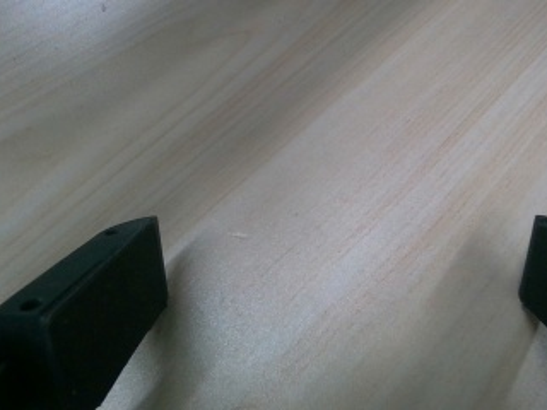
[request] What's the length of the vector from pixel (x=108, y=180) to pixel (x=276, y=272)?
a: 1 centimetre b: 6 centimetres c: 3 centimetres d: 12 centimetres
[reply] b
[request] What's the length of the vector from pixel (x=180, y=188) to pixel (x=281, y=287)?
a: 4 centimetres b: 33 centimetres c: 16 centimetres d: 8 centimetres
[reply] a
[request] What's the length of the vector from pixel (x=19, y=209) to pixel (x=277, y=380)?
a: 23 centimetres b: 5 centimetres c: 9 centimetres d: 14 centimetres
[reply] c
